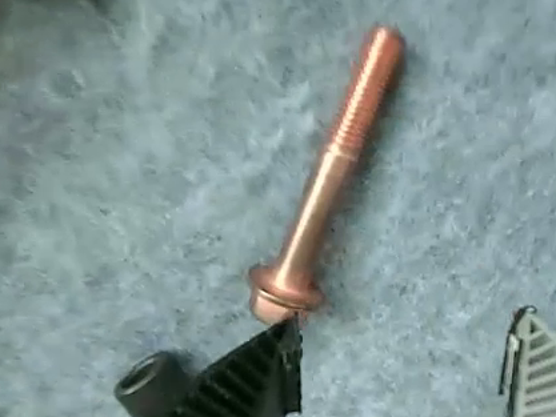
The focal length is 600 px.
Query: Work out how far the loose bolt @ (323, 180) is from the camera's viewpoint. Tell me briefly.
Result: Roughly 14.0 cm from the viewpoint.
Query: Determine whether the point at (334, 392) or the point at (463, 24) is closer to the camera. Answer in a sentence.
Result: The point at (463, 24) sits closer.
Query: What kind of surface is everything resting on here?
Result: It's a mottled blue-grey surface that looks soft, a bit like felt or carpet.
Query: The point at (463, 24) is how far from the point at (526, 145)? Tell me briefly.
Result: Around 3.2 cm.
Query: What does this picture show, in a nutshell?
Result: It shows a copper-coloured, partly threaded bolt lying on a blue-grey surface, with ridged gripper fingers at the edges of the view.
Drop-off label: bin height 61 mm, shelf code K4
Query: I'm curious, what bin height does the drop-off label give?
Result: The label gives a bin height of 61 mm.
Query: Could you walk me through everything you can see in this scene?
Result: A copper-coloured bolt with a flanged head lies at an angle on a mottled blue-grey surface, with its threaded end pointing towards the top. Ridged gripper fingers poke in from the bottom and the right edge, the lower one dark and the other paler. A dark, round-ended cylindrical piece is also visible near the bottom left.
